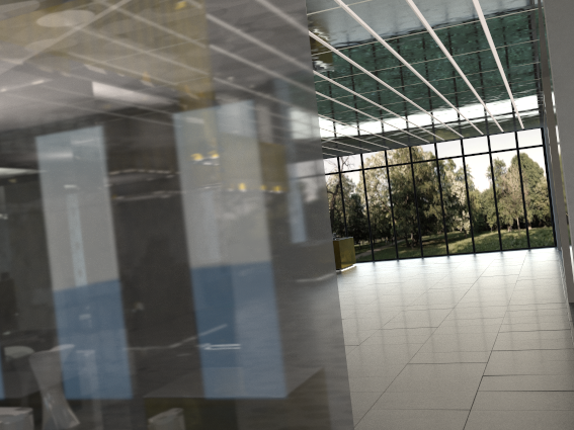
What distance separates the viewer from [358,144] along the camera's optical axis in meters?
43.6

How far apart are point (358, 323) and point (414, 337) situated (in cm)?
328

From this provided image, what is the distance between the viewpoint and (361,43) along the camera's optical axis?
18.1 m

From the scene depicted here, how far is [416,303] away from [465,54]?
7.54 m

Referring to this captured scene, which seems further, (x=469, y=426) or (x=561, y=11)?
(x=469, y=426)

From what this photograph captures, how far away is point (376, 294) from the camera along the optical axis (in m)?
29.6

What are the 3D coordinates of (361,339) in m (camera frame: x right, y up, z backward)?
(1.44, -2.61, -19.27)

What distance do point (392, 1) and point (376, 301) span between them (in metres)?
14.0

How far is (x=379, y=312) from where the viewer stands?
2439 centimetres

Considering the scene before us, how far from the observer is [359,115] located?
3123 centimetres

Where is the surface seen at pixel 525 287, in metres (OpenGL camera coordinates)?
(6.47, -2.13, -27.95)

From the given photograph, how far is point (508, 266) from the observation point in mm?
37307

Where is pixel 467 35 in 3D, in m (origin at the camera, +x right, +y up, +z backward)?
(3.36, 3.53, -19.17)

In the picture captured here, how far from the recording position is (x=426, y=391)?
13.4m

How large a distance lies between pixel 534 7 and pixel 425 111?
15960 mm

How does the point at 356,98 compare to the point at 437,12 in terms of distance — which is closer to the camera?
the point at 437,12

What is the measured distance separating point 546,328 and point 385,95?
9760 millimetres

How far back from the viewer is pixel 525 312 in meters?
22.0

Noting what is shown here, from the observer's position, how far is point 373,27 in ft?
55.1

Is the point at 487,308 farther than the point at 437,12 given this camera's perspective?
Yes

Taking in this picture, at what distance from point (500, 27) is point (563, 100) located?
366 inches

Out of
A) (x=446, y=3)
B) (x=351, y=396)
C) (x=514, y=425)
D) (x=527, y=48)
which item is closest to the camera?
(x=514, y=425)

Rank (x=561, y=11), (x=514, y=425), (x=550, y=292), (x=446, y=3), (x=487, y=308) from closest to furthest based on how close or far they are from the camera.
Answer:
(x=561, y=11)
(x=514, y=425)
(x=446, y=3)
(x=487, y=308)
(x=550, y=292)
